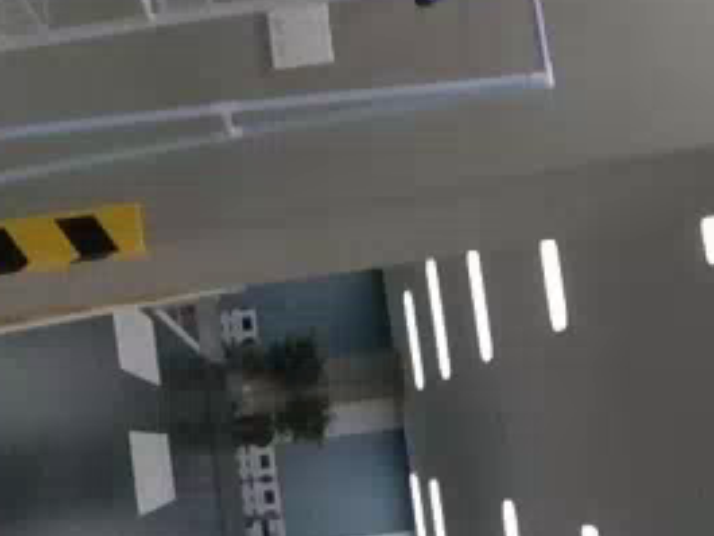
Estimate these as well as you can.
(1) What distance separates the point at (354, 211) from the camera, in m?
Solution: ~2.18 m
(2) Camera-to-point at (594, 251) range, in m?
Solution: ~5.91 m
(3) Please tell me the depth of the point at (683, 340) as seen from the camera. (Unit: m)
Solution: ~4.76 m
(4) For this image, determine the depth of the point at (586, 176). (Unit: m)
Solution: ~2.27 m
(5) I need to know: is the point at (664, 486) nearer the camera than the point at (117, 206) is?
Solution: No
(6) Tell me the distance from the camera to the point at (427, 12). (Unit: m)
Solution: ~2.21 m
